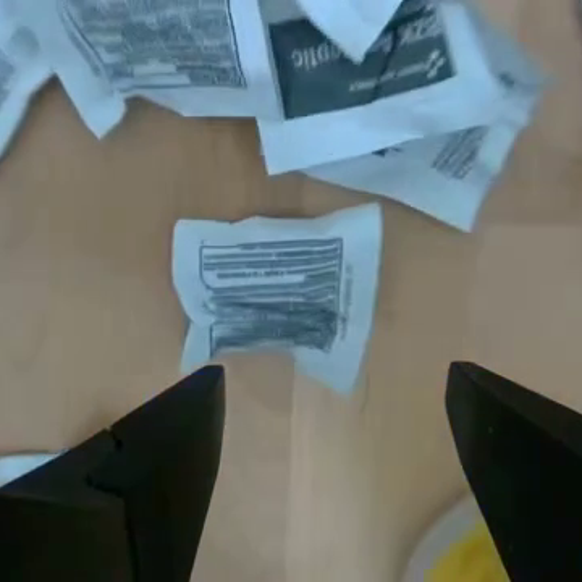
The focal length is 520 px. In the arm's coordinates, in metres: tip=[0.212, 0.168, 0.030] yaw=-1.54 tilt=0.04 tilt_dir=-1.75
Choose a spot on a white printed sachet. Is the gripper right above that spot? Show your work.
White printed sachet: pixel (275, 275)
Where the gripper would land: (319, 324)
Offset right in the picture ~ -0.012 m
Offset up in the picture ~ 0.014 m
Picture right, in the arm's axes = (cos(yaw), sin(yaw)) = (cos(-1.54), sin(-1.54)) = (0.031, -1.000)
Picture up, in the arm's axes = (-sin(yaw), cos(yaw)) = (1.000, 0.031)
Move = offset right * picture right + offset up * picture up = -0.012 * (0.031, -1.000) + 0.014 * (1.000, 0.031) = (0.014, 0.012) m
Target = tip + move = (0.212, 0.168) + (0.014, 0.012) = (0.226, 0.180) m
Length of the move = sqrt(0.014**2 + 0.012**2) = 0.018 m
Lined up (within 0.02 m)? 0.018 < 0.02, so yes
